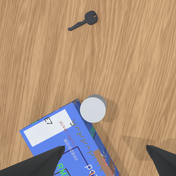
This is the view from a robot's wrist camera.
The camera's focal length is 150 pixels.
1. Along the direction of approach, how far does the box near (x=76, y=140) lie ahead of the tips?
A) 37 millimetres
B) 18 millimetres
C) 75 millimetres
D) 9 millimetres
C
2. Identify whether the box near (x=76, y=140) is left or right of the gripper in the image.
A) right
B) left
B
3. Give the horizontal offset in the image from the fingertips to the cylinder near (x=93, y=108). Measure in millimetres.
Left 17 millimetres.
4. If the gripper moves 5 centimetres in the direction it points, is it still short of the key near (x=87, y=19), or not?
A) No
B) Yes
B
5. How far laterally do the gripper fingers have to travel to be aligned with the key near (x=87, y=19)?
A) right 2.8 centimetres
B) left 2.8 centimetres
B
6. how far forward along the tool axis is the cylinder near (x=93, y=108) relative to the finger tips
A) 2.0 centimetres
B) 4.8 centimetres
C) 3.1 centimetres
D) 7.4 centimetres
D
